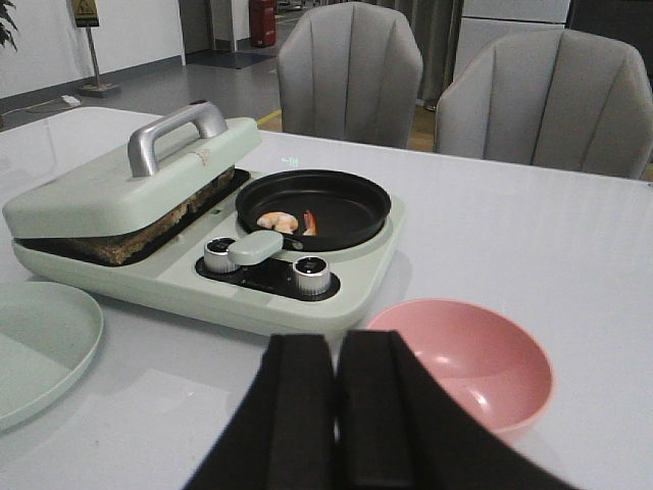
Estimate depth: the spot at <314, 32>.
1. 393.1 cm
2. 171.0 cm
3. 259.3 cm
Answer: 2. 171.0 cm
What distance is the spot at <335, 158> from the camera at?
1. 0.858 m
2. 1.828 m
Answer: 1. 0.858 m
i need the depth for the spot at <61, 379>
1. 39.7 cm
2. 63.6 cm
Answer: 1. 39.7 cm
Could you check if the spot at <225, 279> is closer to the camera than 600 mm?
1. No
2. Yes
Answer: 2. Yes
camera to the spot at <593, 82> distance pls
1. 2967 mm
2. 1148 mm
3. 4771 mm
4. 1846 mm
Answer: 2. 1148 mm
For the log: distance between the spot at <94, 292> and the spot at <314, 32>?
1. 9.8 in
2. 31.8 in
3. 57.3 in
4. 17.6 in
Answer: 3. 57.3 in
